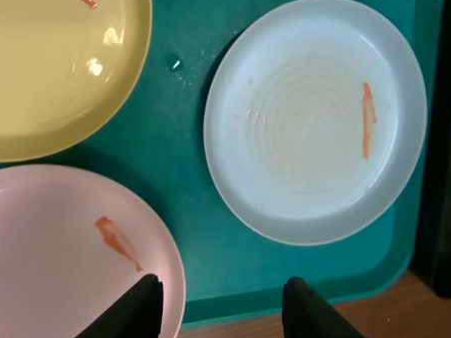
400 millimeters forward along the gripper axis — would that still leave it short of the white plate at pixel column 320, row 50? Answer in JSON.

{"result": false}

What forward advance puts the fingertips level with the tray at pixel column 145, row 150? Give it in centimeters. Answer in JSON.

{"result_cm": 15.2}

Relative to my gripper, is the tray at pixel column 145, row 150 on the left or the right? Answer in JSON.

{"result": "left"}

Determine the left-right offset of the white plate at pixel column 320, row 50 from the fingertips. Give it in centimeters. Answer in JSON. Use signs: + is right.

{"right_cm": 7.5}

